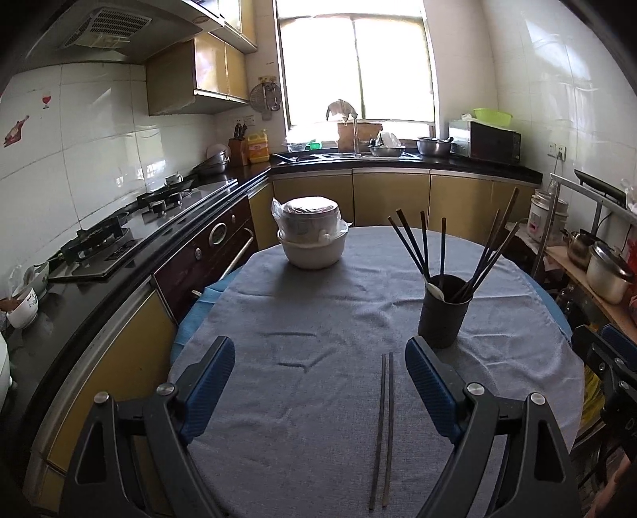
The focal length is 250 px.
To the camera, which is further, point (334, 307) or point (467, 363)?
point (334, 307)

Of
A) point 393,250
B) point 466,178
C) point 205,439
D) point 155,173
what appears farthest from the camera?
point 466,178

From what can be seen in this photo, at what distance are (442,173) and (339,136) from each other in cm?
78.3

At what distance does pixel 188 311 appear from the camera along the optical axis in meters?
0.53

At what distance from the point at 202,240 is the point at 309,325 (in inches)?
14.88

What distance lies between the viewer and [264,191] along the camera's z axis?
1.10 metres

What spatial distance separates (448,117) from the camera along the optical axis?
1.36m

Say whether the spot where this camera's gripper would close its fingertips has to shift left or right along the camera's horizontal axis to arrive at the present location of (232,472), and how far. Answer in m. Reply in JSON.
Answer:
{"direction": "left", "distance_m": 0.110}

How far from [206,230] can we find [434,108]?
1808mm

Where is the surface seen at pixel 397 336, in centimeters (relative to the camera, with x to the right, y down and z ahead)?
(13.9, 11.0, 40.6)

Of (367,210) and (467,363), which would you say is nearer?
(467,363)

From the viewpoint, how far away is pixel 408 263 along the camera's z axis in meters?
0.60

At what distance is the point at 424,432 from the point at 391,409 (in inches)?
2.31

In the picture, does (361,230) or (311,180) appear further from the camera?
(311,180)

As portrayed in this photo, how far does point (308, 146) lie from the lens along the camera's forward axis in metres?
1.64

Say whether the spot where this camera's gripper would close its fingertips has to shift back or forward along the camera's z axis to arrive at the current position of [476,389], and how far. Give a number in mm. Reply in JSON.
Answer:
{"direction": "back", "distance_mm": 62}

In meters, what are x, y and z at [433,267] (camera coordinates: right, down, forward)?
(0.295, -0.015, 0.577)

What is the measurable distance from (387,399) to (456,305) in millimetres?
167

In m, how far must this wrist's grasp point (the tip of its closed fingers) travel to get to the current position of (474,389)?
0.09

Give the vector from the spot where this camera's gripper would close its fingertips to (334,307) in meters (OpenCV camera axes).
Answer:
(0.032, 0.033, 0.358)

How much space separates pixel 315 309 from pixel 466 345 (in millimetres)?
302

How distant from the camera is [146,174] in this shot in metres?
0.93

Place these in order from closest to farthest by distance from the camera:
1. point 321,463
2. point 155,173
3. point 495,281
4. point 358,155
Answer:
point 321,463, point 495,281, point 155,173, point 358,155

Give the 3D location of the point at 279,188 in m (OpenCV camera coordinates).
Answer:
(-0.210, -0.454, 1.247)

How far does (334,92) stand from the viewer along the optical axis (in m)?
1.43

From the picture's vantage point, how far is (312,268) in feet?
2.00

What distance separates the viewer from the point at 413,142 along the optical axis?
60.49 inches
